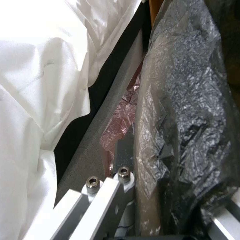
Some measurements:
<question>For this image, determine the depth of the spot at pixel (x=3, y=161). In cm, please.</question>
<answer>18.7</answer>
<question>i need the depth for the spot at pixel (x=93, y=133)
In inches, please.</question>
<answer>20.6</answer>
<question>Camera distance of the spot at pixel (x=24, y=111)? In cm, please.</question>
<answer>22.6</answer>
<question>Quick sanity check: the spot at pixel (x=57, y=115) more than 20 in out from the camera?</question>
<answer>No.</answer>
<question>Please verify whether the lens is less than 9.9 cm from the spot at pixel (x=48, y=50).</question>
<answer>No.</answer>
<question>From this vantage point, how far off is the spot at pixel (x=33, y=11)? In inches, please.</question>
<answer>9.3</answer>
